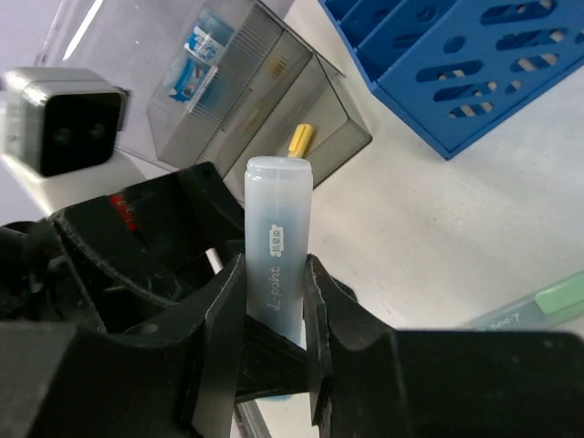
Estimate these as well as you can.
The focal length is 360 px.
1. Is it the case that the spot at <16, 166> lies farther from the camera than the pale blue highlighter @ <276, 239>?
yes
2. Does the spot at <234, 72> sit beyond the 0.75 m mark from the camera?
no
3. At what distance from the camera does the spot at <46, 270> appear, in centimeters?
19.3
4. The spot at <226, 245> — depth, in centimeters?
19.8
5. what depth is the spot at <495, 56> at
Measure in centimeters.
26.3
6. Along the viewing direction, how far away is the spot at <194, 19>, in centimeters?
66.8
